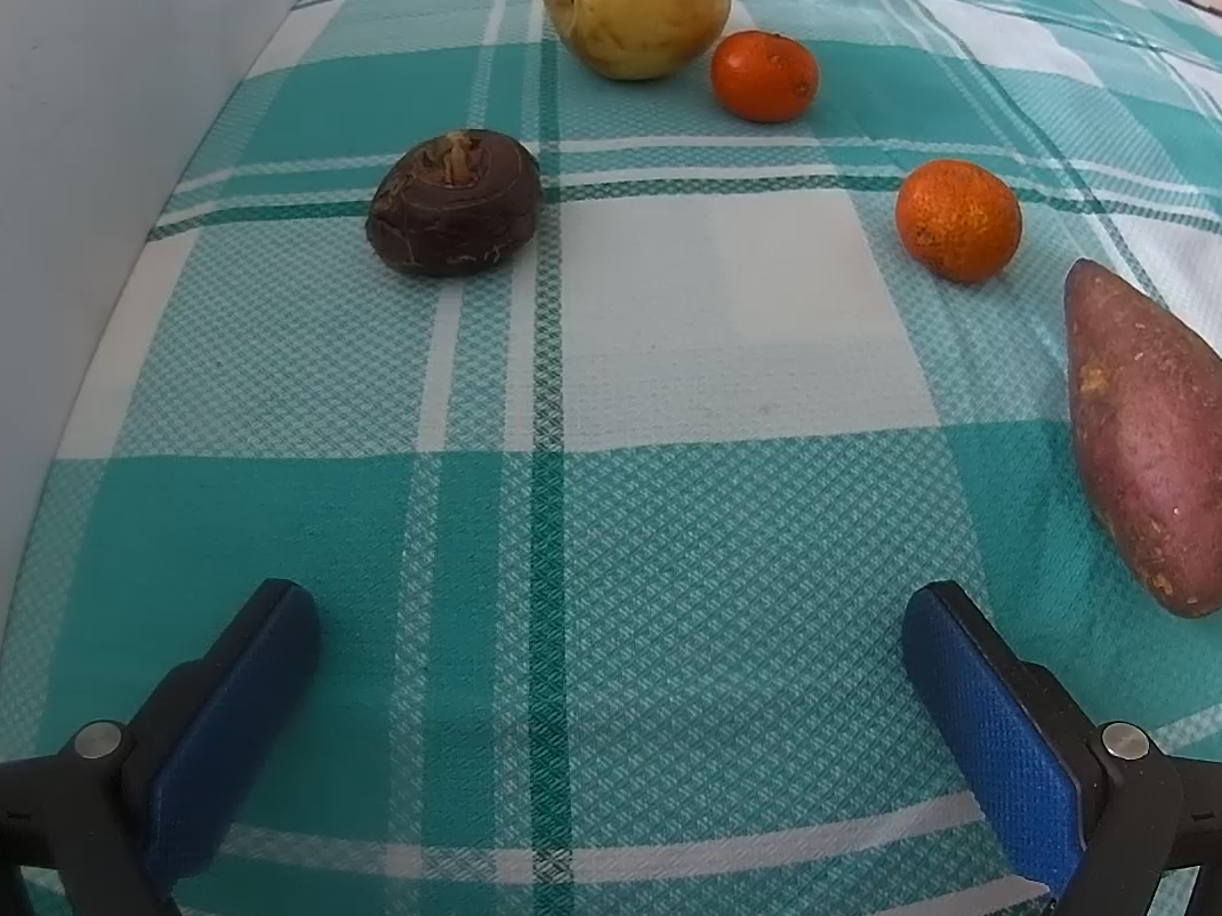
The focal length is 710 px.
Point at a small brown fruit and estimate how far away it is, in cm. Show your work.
Location: (457, 203)
Endpoints: (371, 202), (540, 202)
Span in pixels = 540 - 371 = 169 px
Physical span ~ 3.9 cm
Depth = focal length * physical span / span in pixels = 710 * 3.9 / 169 = 16.4 cm
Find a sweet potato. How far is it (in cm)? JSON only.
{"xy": [1162, 431], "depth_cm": 9.4}
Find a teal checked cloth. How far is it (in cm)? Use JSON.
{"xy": [610, 817], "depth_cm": 9.1}
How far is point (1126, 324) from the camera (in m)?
0.115
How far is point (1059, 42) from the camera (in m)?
0.270
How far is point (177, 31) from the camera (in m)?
0.182
